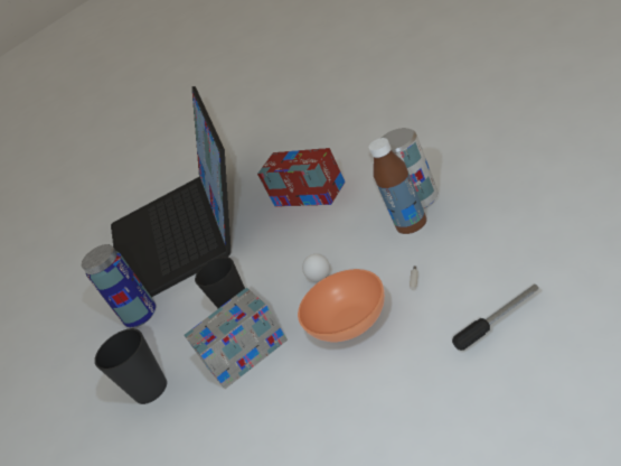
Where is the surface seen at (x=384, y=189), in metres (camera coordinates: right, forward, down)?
(0.111, 1.174, -0.065)

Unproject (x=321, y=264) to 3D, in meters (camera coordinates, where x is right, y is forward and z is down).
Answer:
(0.017, 1.191, 0.049)

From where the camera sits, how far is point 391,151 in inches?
45.50

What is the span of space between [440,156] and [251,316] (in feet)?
1.546

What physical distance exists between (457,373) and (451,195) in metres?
0.372

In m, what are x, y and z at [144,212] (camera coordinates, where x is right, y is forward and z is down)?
(-0.338, 1.601, -0.042)

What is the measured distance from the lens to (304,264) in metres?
1.198

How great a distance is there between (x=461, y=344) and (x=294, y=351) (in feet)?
0.833

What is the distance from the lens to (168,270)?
1391 millimetres

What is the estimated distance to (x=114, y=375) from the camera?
1.107 meters

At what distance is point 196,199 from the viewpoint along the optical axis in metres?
1.551

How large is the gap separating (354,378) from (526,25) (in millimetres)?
914

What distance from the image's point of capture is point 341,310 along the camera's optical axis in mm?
1135

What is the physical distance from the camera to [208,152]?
141.3cm

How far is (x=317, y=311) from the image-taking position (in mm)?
1136

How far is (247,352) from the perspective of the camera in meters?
1.109
